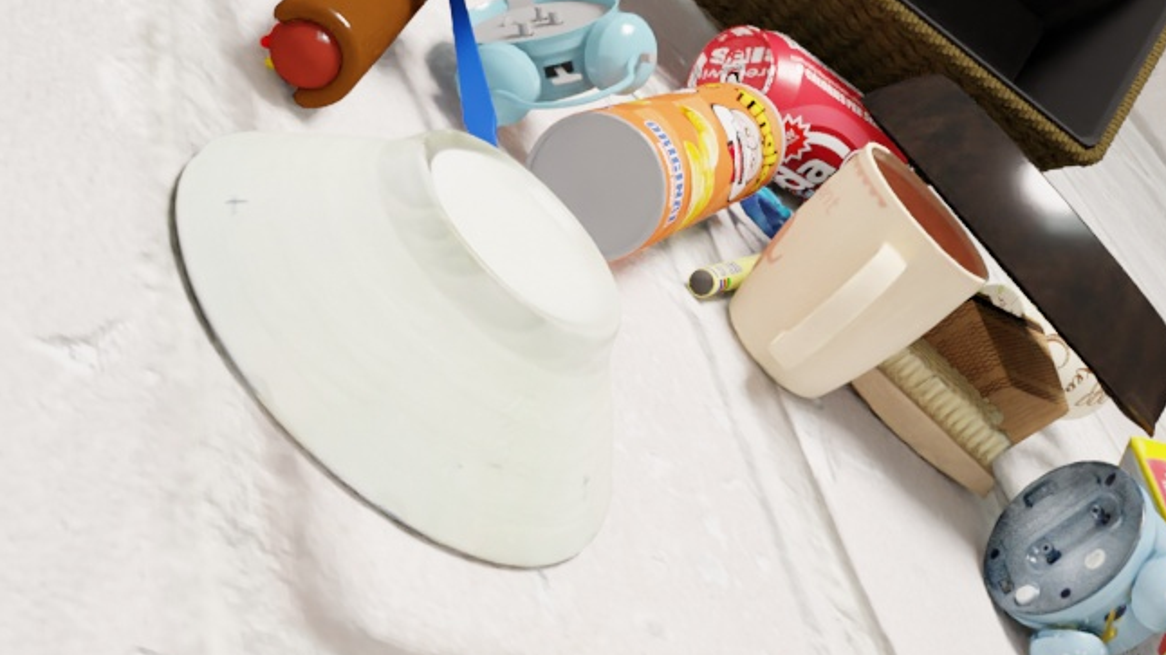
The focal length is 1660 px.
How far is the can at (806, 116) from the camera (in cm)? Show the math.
Opposite edges: (723, 30), (840, 167)
Actual size parallel to the image plane ≈ 10.8 cm
Size in the image = √((840 − 723)² + (167 − 30)²) = 180 px
Distance = focal length × actual size / size in the image = 1660 × 10.8 / 180 = 99.6 cm
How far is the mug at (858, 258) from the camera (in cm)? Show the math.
Opposite edges: (758, 366), (939, 199)
Actual size parallel to the image plane ≈ 11.4 cm
Size in the image = √((939 − 758)² + (366 − 199)²) = 246 px
Distance = focal length × actual size / size in the image = 1660 × 11.4 / 246 = 76.9 cm
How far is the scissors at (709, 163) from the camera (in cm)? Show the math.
Opposite edges: (769, 99), (647, 242)
Actual size parallel to the image plane ≈ 10.2 cm
Size in the image = √((769 − 647)² + (242 − 99)²) = 188 px
Distance = focal length × actual size / size in the image = 1660 × 10.2 / 188 = 90.1 cm
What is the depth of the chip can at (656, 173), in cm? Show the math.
Opposite edges: (562, 202), (768, 99)
Actual size parallel to the image plane ≈ 10.7 cm
Size in the image = √((768 − 562)² + (202 − 99)²) = 230 px
Distance = focal length × actual size / size in the image = 1660 × 10.7 / 230 = 77.2 cm
